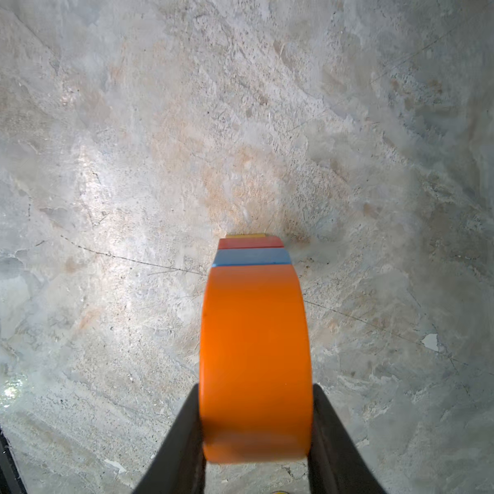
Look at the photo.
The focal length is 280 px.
Operator: The orange round-topped brick at (257, 385): how wide?
Robot: 32mm
